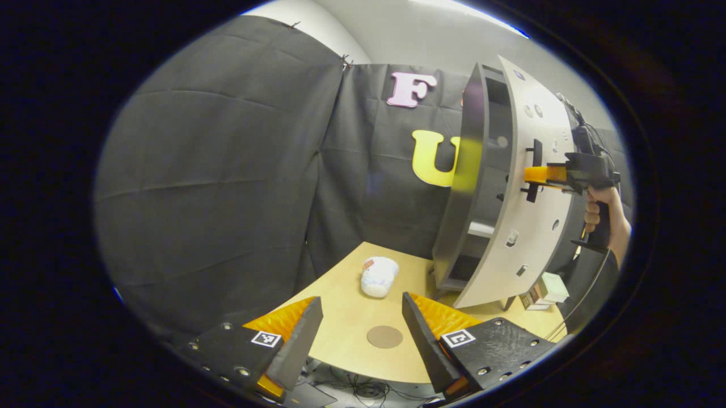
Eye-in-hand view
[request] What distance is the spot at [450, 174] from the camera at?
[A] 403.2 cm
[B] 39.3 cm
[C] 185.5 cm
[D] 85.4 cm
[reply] D
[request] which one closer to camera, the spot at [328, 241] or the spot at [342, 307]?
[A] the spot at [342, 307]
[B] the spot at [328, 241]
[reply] A
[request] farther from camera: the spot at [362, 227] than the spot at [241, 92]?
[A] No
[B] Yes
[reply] B
